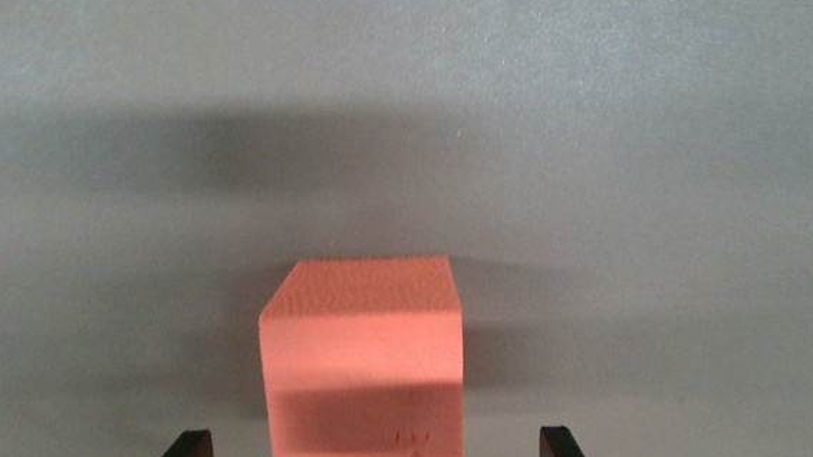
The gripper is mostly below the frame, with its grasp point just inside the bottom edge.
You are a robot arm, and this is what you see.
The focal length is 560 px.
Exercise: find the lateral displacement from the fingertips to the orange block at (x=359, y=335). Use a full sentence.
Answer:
The lateral move that lines the hand up with the orange block at (x=359, y=335) is 0.5 centimetres to the left.
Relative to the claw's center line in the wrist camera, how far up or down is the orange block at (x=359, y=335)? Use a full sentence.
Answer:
Aligning the fingers with the orange block at (x=359, y=335), as seen in the wrist camera, takes a vertical move of 3.5 centimetres up.
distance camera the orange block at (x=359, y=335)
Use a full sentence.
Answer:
The distance between the lens and the orange block at (x=359, y=335) is 15.7 centimetres.
